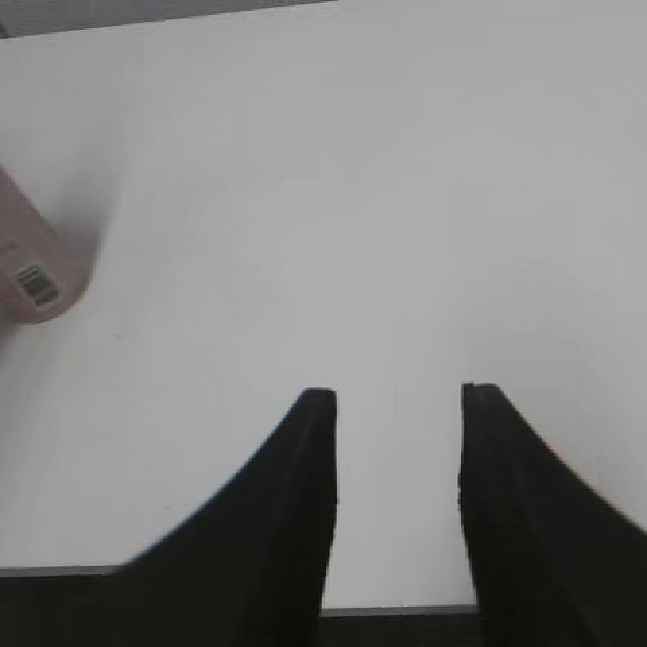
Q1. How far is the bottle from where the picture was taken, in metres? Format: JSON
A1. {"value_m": 0.437}

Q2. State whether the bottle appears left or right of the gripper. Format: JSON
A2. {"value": "left"}

